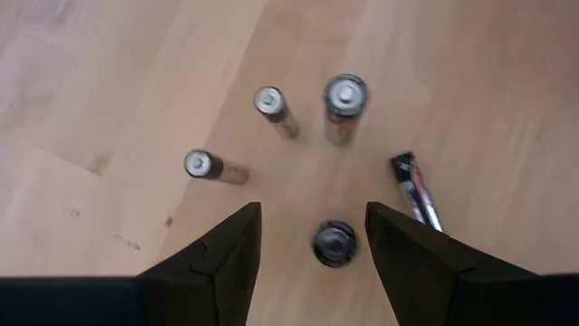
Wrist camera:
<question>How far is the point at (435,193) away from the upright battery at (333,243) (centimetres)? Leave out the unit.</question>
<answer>6.9</answer>
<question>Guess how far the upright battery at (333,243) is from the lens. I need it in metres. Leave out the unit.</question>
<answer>0.088</answer>
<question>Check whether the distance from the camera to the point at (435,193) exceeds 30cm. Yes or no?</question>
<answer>no</answer>
